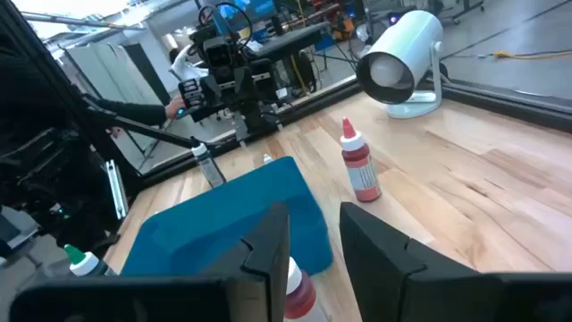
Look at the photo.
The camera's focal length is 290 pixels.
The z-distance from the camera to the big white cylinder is 48 cm.
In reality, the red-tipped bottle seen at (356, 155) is 3 cm wide.
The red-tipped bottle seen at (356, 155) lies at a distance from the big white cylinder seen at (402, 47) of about 24 cm.
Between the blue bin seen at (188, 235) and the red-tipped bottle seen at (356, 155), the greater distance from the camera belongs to the blue bin.
